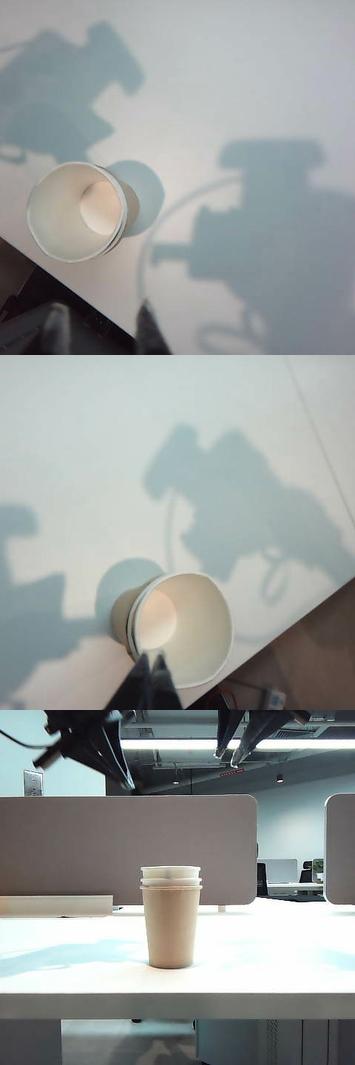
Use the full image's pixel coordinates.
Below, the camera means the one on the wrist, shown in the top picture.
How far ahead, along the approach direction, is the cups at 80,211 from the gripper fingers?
Roughly 8.0 in.
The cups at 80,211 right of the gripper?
No
